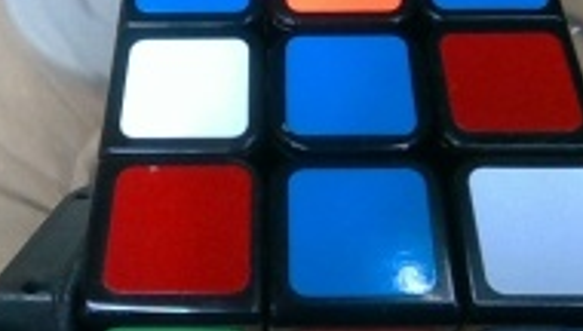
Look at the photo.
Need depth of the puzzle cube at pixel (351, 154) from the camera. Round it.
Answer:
It's 8 cm away.
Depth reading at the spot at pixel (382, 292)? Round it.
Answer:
It's 7 cm away.
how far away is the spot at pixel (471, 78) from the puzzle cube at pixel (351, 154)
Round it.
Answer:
Approximately 2 cm.
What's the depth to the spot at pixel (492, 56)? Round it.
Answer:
Close to 9 cm.
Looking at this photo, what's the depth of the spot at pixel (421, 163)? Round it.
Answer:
The spot at pixel (421, 163) sits about 8 cm away.
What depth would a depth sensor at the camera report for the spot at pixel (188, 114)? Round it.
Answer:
I'd say 8 cm.
